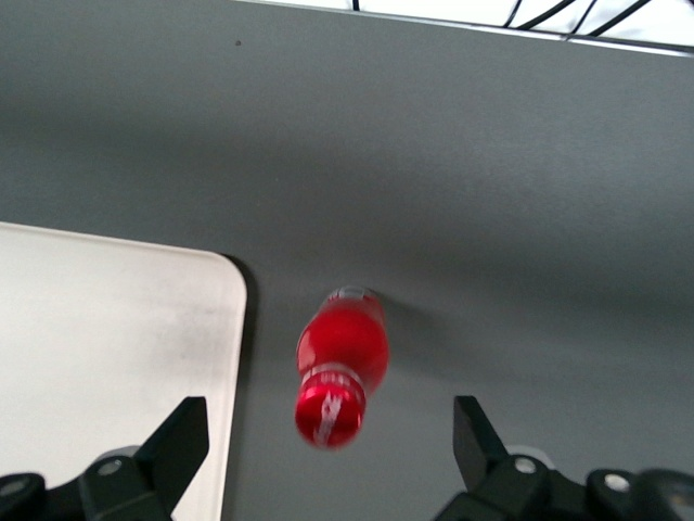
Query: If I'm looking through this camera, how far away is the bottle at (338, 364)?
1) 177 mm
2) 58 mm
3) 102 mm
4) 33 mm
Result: 1)
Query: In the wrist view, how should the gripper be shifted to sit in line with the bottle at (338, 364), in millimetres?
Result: Right by 4 mm; up by 7 mm.
